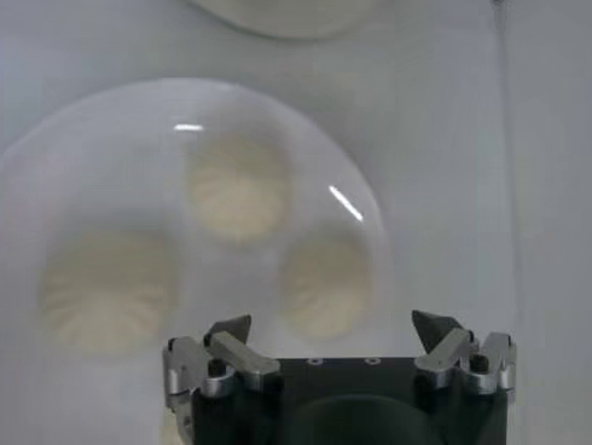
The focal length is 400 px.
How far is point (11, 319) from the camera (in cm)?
24.3
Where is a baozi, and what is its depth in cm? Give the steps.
Location: (325, 282)
Endpoints: (326, 237), (326, 339)
Size in the image = 339 - 237 = 102 px
Actual size ~ 8.6 cm
Distance = focal length * actual size / size in the image = 400 * 8.6 / 102 = 33.7 cm
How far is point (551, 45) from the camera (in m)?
0.43
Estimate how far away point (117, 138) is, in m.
0.28
